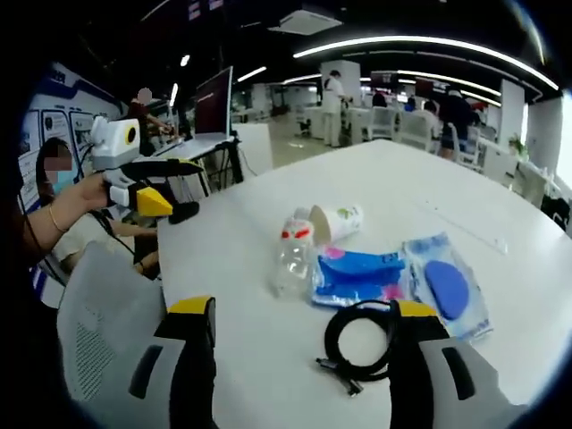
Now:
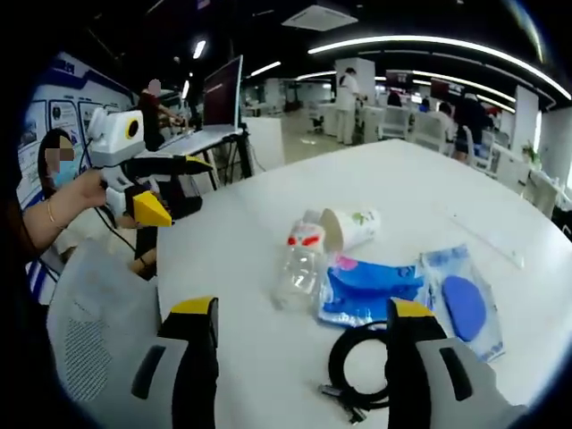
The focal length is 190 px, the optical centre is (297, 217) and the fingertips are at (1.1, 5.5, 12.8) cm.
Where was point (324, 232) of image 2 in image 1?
[313, 227]
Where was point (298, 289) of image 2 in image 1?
[294, 275]
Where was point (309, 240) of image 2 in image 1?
[300, 233]
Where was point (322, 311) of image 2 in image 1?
[315, 294]
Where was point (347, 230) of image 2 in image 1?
[333, 224]
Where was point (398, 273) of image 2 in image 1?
[382, 259]
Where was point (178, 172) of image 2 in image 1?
[172, 174]
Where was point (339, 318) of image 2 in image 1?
[330, 300]
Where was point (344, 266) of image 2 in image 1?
[332, 256]
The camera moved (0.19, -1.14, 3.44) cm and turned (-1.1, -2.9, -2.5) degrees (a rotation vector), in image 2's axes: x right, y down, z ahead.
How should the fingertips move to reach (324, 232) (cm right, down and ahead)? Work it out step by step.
Same point in image 1: (313, 227)
Lens distortion: small
Without the rotation = (313, 227) rotated by (1.1, 2.9, 2.5) degrees = (322, 224)
Disparity in y = 224 − 232 = -8 px, too small to triangulate
Estimated depth ≈ 27.1 cm
Right of the camera = (x − centre x) × depth ÷ focal length = (324 − 297) × 27.1 ÷ 190 = 3.9 cm
Down from the camera = (y − centre y) × depth ÷ focal length = (232 − 217) × 27.1 ÷ 190 = 2.1 cm
From the fingertips = (right, down, depth) − fingertips = (3.9, 2.1, 27.1) − (1.1, 5.5, 12.8) = (2.8, -3.4, 14.3) cm
Between the fingers? no
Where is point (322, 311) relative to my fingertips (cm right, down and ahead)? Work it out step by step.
Same point in image 1: (315, 294)
Lens distortion: too large to triangulate
Estimated depth ≈ 20.3 cm
Right of the camera ≈ 2.9 cm
Down from the camera ≈ 11.1 cm
From the fingertips = (right, down, depth) − fingertips = (2.9, 11.1, 20.3) − (1.1, 5.5, 12.8) = (1.8, 5.6, 7.5) cm
Between the fingers? no
